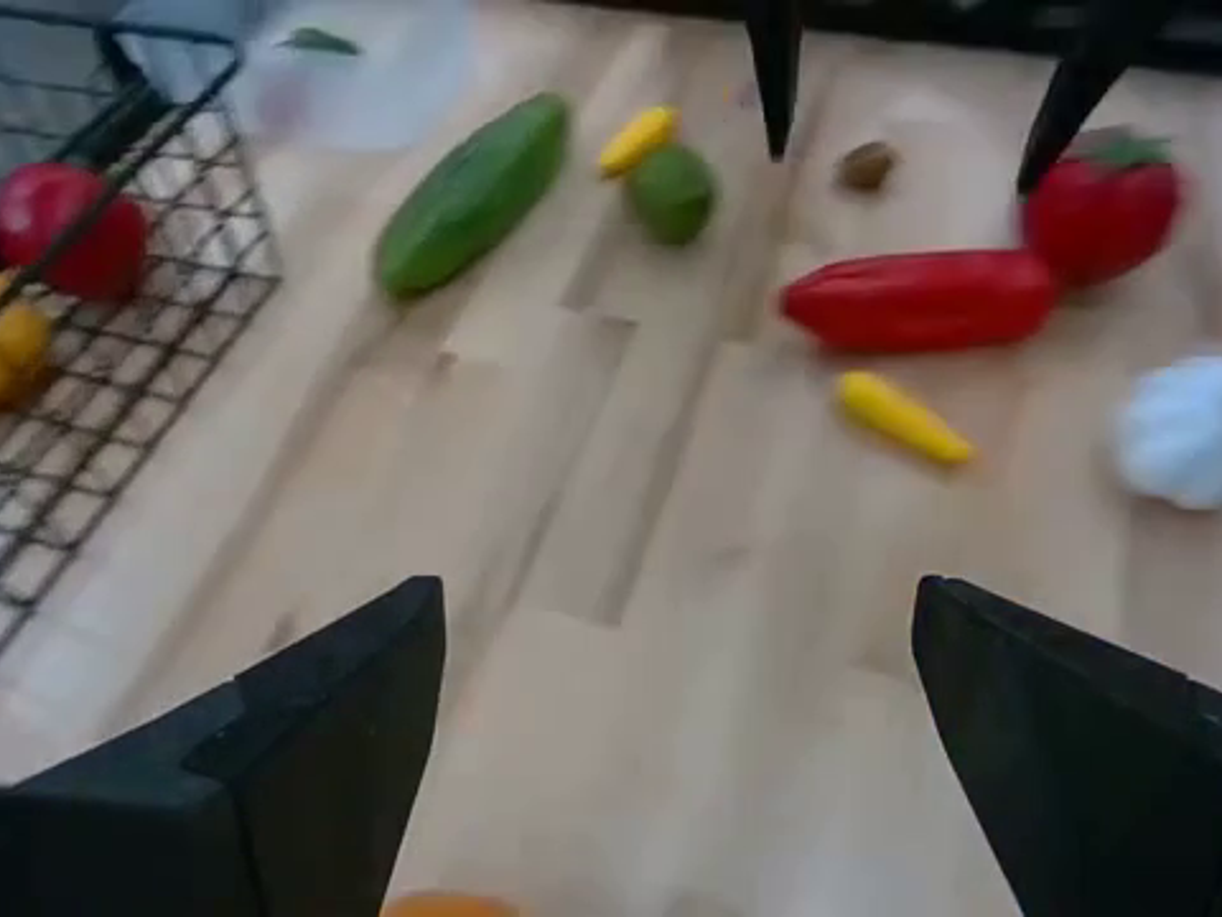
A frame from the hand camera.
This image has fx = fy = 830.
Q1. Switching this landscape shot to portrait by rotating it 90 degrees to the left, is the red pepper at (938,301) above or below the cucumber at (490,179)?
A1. Above.

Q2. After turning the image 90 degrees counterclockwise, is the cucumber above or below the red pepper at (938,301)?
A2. Below.

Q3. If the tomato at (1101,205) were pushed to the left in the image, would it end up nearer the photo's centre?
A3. Yes.

